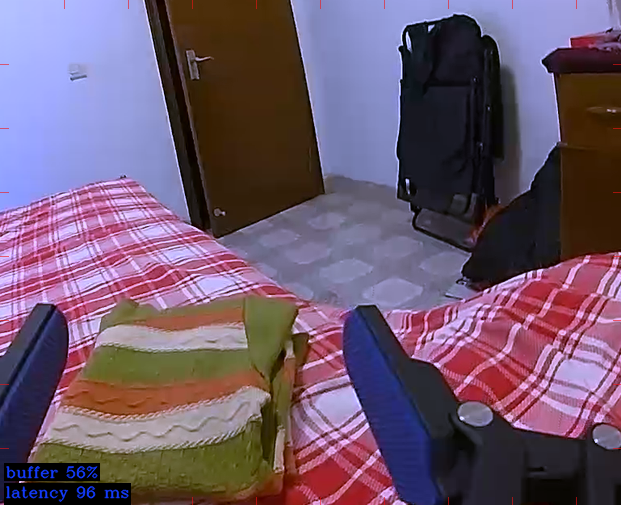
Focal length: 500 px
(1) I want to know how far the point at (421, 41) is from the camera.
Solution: 2.01 meters
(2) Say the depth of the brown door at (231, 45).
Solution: 2.53 meters
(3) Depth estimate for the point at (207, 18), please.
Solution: 2.41 meters
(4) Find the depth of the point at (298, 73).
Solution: 2.85 meters
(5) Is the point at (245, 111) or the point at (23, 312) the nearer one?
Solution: The point at (23, 312)
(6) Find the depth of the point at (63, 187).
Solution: 2.30 meters
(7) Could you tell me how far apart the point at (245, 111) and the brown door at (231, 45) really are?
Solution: 0.38 meters
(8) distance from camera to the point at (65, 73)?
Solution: 2.17 meters
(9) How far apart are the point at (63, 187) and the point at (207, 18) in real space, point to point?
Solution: 1.19 meters
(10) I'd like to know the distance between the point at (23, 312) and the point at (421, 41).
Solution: 1.91 meters
